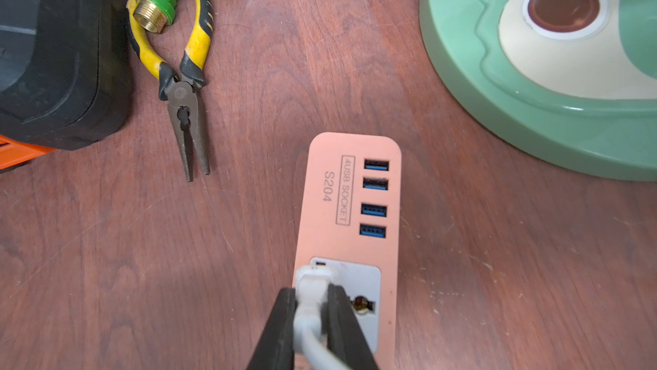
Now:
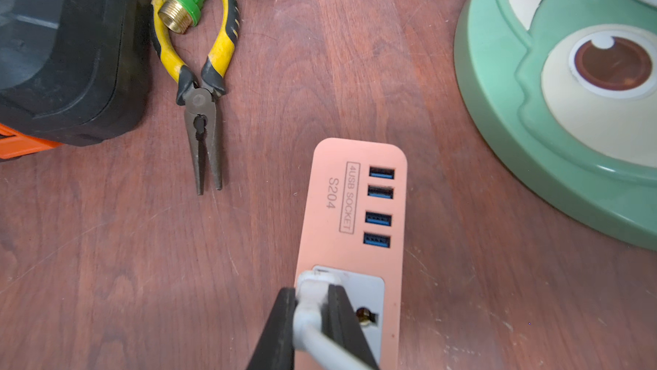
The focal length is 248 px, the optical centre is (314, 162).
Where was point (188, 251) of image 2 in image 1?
[184, 235]
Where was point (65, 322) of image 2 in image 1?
[74, 315]
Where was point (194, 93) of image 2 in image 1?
[175, 87]
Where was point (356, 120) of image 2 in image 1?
[332, 94]
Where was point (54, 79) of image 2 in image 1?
[37, 83]
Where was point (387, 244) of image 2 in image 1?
moved
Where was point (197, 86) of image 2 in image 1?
[177, 80]
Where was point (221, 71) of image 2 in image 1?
[199, 63]
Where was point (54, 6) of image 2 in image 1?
[30, 14]
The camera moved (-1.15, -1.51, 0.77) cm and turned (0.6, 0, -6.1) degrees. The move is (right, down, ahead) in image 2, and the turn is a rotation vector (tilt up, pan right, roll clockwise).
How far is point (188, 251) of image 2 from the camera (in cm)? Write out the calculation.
Same point in image 1: (184, 235)
Lens distortion: small
Corrected for the turn = (184, 235) rotated by (-0.6, 0, 6.1) degrees = (176, 224)
Parallax in y = 224 - 251 = -27 px
Pixels from centre = 224 - 162 = 62 px
Depth = (focal length × move down - pixels from centre × move ahead) / parallax = (248 × (-1.51) - 62 × 0.77) / (-27) = (-374.48 - 47.74) / (-27) = -422.22 / (-27) = 15.6 cm
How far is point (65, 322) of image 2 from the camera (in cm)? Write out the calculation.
Same point in image 1: (74, 315)
Lens distortion: small, but non-square pixels can throw off triangulation
Depth ≈ 15.5 cm
